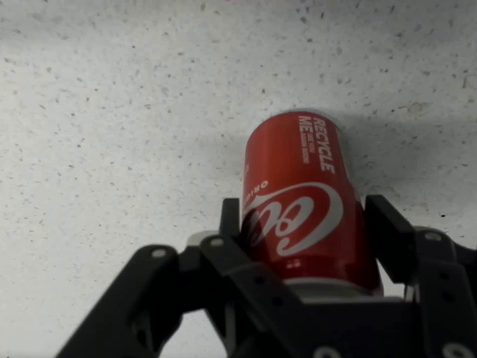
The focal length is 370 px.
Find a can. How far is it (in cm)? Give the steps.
Pixel: (295, 151)
Edge pixels: (247, 227), (357, 197)
Span in the image = sqrt((357 - 247)**2 + (227 - 197)**2) = 114 px
Physical span ~ 4.9 cm
Distance from the camera = focal length * physical span / span in the image = 370 * 4.9 / 114 = 15.9 cm
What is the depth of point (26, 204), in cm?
26.9
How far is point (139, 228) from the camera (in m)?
0.278
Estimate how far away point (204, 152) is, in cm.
22.4
